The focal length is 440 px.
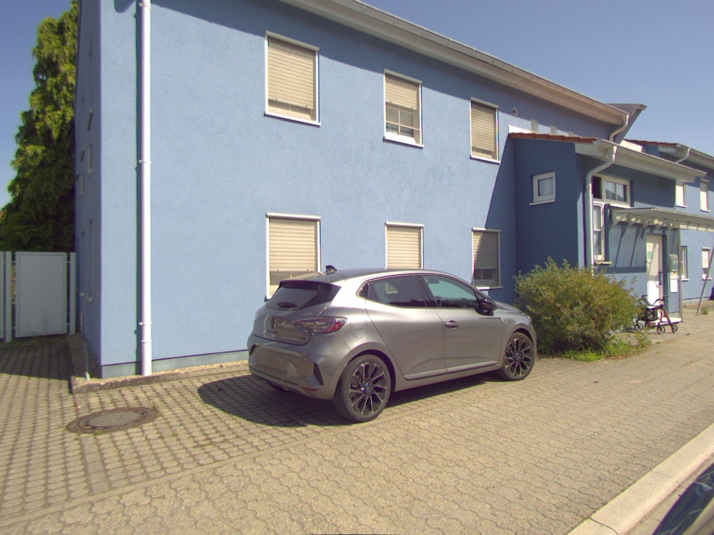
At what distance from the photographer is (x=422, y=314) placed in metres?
4.64

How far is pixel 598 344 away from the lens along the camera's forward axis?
7.58 meters

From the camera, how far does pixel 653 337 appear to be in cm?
913

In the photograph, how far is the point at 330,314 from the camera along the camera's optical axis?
411 centimetres

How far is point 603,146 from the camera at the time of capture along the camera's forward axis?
889 cm

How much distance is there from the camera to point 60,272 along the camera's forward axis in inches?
390

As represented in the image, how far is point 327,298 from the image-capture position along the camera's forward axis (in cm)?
426

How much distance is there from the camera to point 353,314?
4.14m

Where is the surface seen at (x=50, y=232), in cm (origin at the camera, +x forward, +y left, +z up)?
(1271, 888, 97)

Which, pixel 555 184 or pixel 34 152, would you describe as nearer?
pixel 555 184

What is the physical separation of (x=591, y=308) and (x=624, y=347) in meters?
0.87

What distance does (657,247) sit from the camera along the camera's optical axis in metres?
11.6

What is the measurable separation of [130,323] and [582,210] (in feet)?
28.1

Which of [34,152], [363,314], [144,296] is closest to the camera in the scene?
[363,314]

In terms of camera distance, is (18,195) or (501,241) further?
(18,195)

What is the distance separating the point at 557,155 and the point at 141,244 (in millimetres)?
8464

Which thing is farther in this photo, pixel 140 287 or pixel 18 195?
pixel 18 195

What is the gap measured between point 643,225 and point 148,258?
36.0 feet

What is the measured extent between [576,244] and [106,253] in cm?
857

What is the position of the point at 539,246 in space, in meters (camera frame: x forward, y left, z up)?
(9.95, -4.07, 0.46)

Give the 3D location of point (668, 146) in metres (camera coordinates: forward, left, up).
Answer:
(16.02, -11.20, 4.18)

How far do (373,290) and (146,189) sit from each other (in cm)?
340

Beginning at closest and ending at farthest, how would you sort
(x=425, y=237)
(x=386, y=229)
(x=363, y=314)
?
(x=363, y=314) → (x=386, y=229) → (x=425, y=237)
